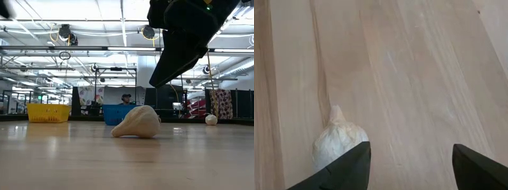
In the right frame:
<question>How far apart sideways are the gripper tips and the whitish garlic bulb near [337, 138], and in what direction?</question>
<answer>left by 5.0 cm</answer>
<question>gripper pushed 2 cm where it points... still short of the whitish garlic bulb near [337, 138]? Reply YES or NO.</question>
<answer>YES</answer>
